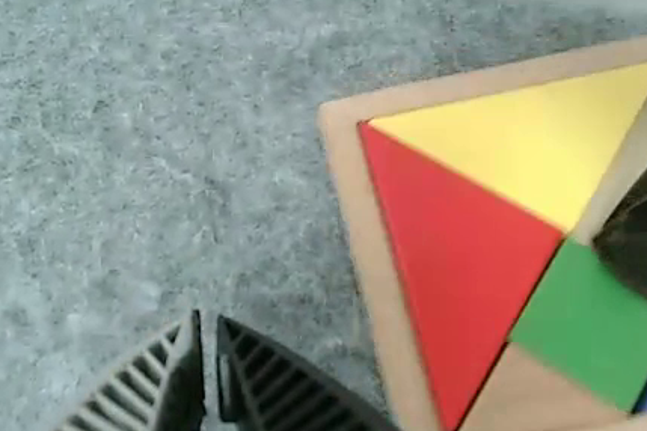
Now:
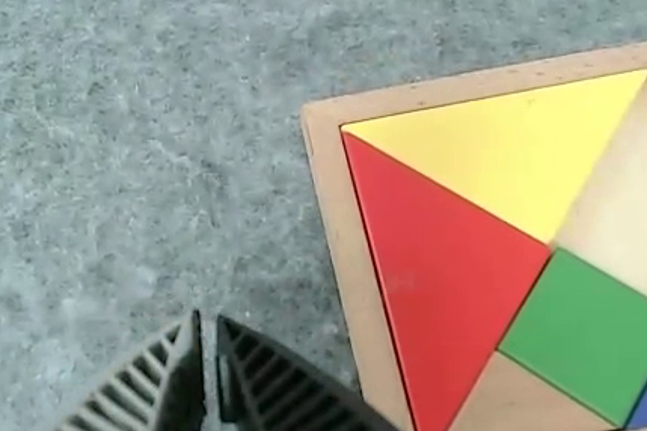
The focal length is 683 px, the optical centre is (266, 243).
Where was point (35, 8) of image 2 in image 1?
[41, 27]
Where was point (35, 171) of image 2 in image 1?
[41, 187]
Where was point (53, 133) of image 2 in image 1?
[58, 150]
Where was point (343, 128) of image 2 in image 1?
moved
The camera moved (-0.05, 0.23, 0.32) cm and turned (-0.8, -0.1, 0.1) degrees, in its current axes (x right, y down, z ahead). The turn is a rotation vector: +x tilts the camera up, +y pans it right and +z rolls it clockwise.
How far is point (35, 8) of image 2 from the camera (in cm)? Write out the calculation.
In image 1: (41, 27)
Lens distortion: small
Corrected for the turn = (41, 27) rotated by (0.8, 0.1, -0.1) degrees = (41, 17)
Disparity in y = 17 - 8 = 9 px, too small to triangulate
Depth by eye ≈ 20.8 cm
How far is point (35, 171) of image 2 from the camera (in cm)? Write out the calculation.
In image 1: (41, 187)
Lens distortion: small
Corrected for the turn = (41, 187) rotated by (0.8, 0.1, -0.1) degrees = (42, 178)
Disparity in x = 42 - 35 = 7 px, too small to triangulate
Depth by eye ≈ 19.1 cm
